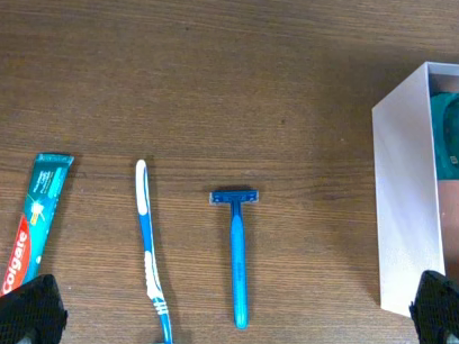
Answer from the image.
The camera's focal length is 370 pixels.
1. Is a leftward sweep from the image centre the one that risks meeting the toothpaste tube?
yes
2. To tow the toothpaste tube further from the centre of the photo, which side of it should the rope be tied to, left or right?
left
